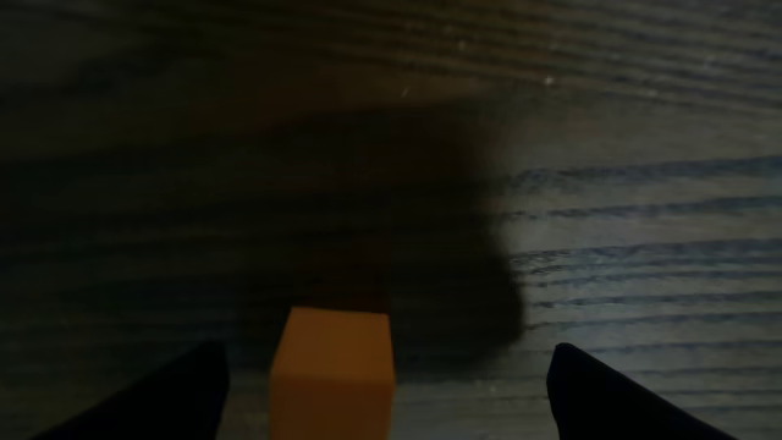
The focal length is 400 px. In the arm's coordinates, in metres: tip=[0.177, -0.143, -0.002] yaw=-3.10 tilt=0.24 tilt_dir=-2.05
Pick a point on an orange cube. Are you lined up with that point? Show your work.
Orange cube: at (331, 373)
Going straight down, the gripper lands at: (383, 367)
Offset right in the picture ≈ -0.011 m
Offset up in the picture ≈ 0.010 m
Picture right, in the arm's axes = (cos(yaw), sin(yaw)) = (cos(-3.10), sin(-3.10)) = (-0.999, -0.042)
Picture up, in the arm's axes = (-sin(yaw), cos(yaw)) = (0.042, -0.999)
Move = offset right * picture right + offset up * picture up = -0.011 * (-0.999, -0.042) + 0.010 * (0.042, -0.999) = (0.011, -0.010) m
Goal = tip + move = (0.177, -0.143) + (0.011, -0.010) = (0.188, -0.153) m
Length of the move = sqrt(0.011^2 + (-0.010)^2) = 0.015 m
Lined up (within 0.02 m)? 0.015 < 0.02, so yes
